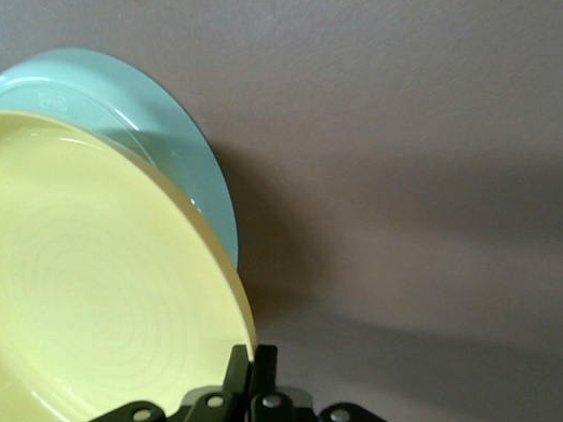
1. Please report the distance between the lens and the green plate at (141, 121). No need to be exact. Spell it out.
twenty centimetres
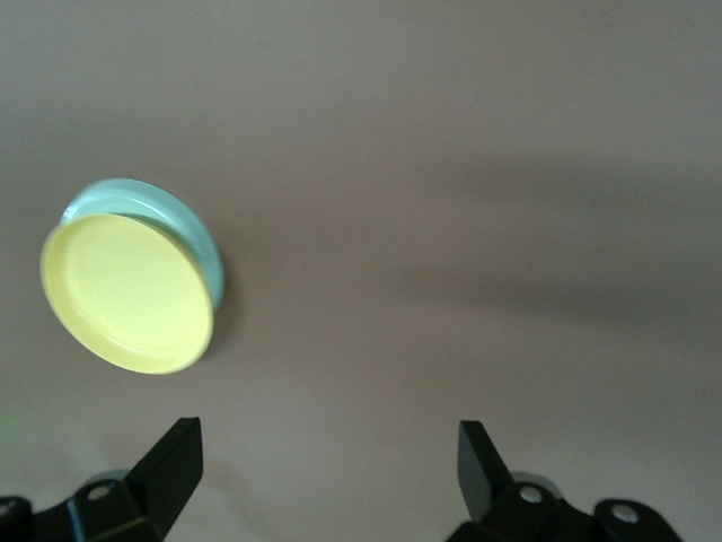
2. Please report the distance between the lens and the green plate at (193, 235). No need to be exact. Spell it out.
forty-three centimetres
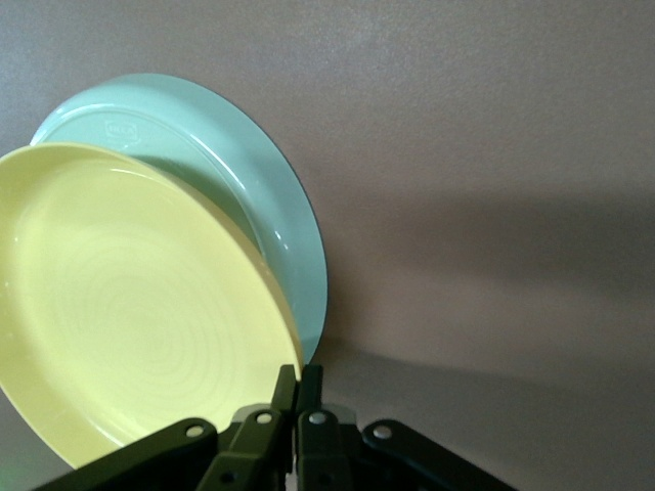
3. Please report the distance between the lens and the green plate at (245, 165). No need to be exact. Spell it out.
seventeen centimetres
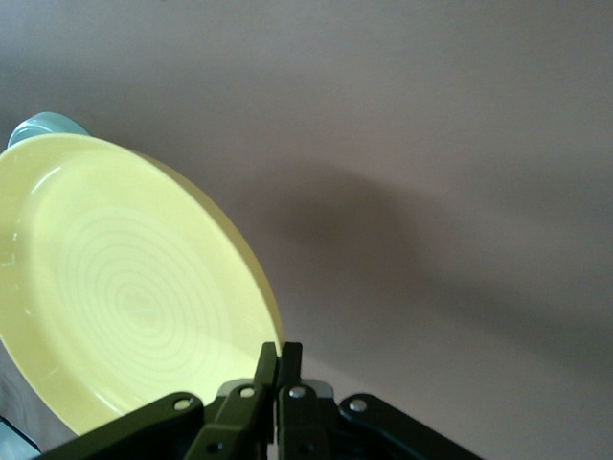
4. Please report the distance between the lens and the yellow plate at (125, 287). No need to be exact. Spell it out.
twenty centimetres
